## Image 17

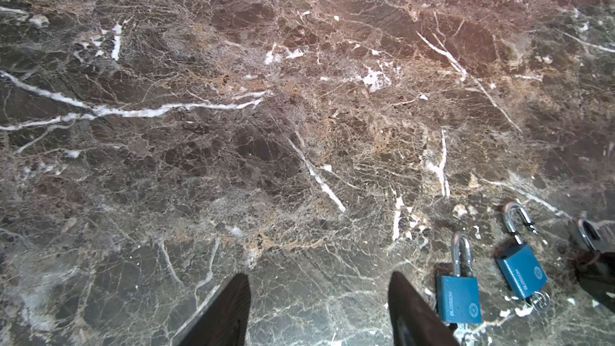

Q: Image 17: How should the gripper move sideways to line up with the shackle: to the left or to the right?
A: right
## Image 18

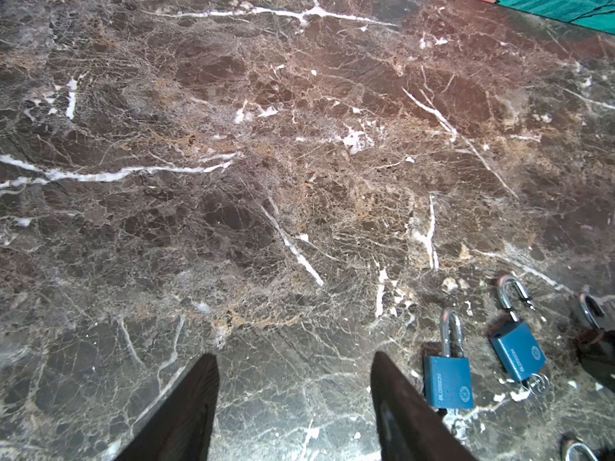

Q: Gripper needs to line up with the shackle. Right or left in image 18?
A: right
